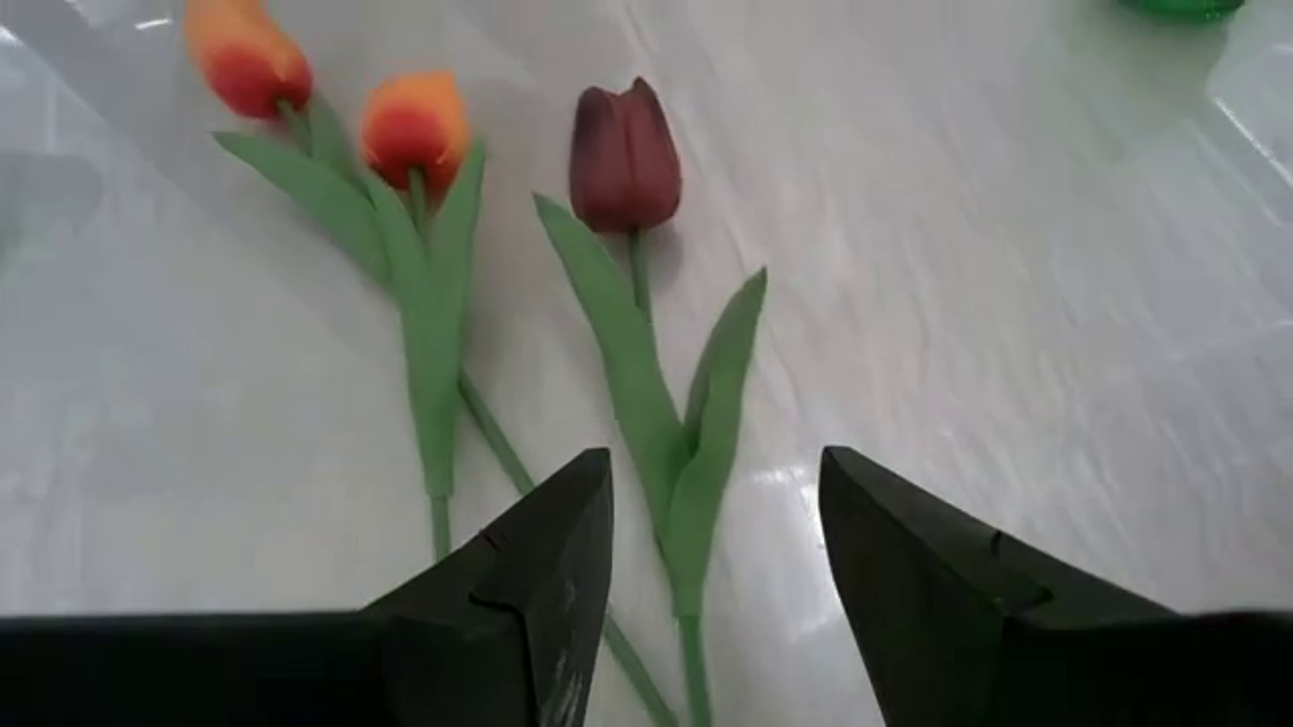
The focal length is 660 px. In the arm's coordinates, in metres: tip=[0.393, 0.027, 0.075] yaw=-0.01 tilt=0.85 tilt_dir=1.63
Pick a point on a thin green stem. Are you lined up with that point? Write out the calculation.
Thin green stem: at (689, 622)
Going straight down, the gripper lands at: (719, 567)
Error right in the image ~ -0.009 m
Error up in the image ~ -0.014 m
Image right, in the arm's axes = (cos(yaw), sin(yaw)) = (cos(-0.01), sin(-0.01)) = (1.000, -0.010)
Image up, in the arm's axes = (-sin(yaw), cos(yaw)) = (0.010, 1.000)
Move = error right * image right + error up * image up = -0.009 * (1.000, -0.010) + (-0.014) * (0.010, 1.000) = (-0.009, -0.014) m
New position = tip + move = (0.393, 0.027) + (-0.009, -0.014) = (0.384, 0.013) m
Distance to move = sqrt((-0.009)**2 + (-0.014)**2) = 0.017 m
Lined up (within 0.02 m)? 0.017 < 0.02, so yes
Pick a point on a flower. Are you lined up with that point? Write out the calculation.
Flower: at (627, 174)
Going straight down, the gripper lands at: (719, 567)
Error right in the image ~ -0.023 m
Error up in the image ~ 0.108 m
Image right, in the arm's axes = (cos(yaw), sin(yaw)) = (cos(-0.01), sin(-0.01)) = (1.000, -0.010)
Image up, in the arm's axes = (-sin(yaw), cos(yaw)) = (0.010, 1.000)
Move = error right * image right + error up * image up = -0.023 * (1.000, -0.010) + 0.108 * (0.010, 1.000) = (-0.022, 0.108) m
New position = tip + move = (0.393, 0.027) + (-0.022, 0.108) = (0.371, 0.135) m
Distance to move = sqrt((-0.022)**2 + 0.108**2) = 0.110 m
Lined up (within 0.02 m)? 0.110 >= 0.02, so no
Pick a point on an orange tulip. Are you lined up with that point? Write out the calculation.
Orange tulip: at (249, 59)
Going straight down, the gripper lands at: (719, 567)
Error right in the image ~ -0.159 m
Error up in the image ~ 0.168 m
Image right, in the arm's axes = (cos(yaw), sin(yaw)) = (cos(-0.01), sin(-0.01)) = (1.000, -0.010)
Image up, in the arm's axes = (-sin(yaw), cos(yaw)) = (0.010, 1.000)
Move = error right * image right + error up * image up = -0.159 * (1.000, -0.010) + 0.168 * (0.010, 1.000) = (-0.157, 0.170) m
New position = tip + move = (0.393, 0.027) + (-0.157, 0.170) = (0.236, 0.197) m
Distance to move = sqrt((-0.157)**2 + 0.170**2) = 0.231 m
Lined up (within 0.02 m)? 0.231 >= 0.02, so no
